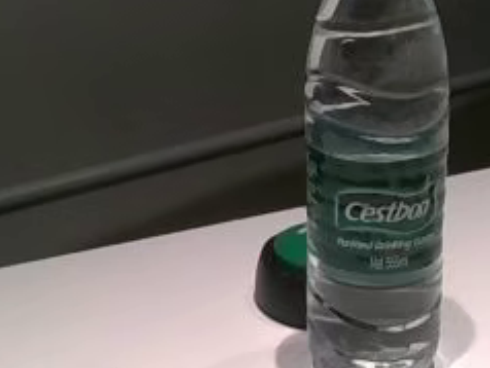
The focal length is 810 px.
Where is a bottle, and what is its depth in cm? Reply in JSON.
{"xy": [375, 157], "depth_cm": 33.9}
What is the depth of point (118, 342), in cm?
44.4
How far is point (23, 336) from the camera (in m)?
0.46
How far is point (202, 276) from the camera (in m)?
0.51
